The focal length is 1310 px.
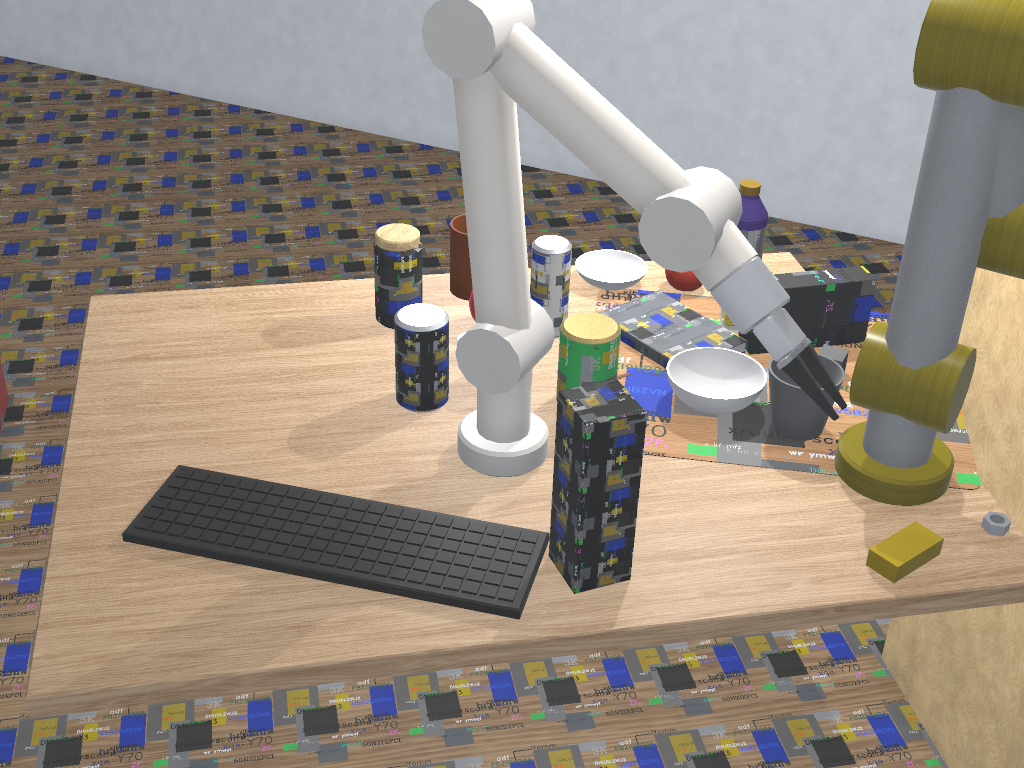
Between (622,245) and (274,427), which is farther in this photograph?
(622,245)

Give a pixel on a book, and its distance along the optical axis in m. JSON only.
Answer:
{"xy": [668, 328], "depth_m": 1.777}

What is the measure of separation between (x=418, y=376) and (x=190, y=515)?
33.0 cm

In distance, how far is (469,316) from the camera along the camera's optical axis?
1827 millimetres

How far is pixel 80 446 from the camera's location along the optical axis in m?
1.53

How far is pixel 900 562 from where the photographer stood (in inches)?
53.70

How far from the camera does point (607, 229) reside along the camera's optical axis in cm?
422.3

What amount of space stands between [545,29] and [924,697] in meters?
2.71

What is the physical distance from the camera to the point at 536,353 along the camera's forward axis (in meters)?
1.45

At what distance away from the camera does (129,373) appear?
1674 mm

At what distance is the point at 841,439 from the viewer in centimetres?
153.2

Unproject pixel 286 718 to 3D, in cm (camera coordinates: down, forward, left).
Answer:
(61.5, 240.6, 41.5)

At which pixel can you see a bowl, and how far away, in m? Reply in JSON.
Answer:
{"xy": [611, 269], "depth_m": 1.948}

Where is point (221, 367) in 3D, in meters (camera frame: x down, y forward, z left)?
(-0.021, 1.693, 0.376)

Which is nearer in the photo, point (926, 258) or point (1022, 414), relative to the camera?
point (926, 258)

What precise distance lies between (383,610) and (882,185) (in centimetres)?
322.0

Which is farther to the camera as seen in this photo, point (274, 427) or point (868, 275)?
point (868, 275)

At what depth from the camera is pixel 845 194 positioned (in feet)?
13.77

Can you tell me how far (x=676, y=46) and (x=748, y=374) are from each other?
9.072 feet
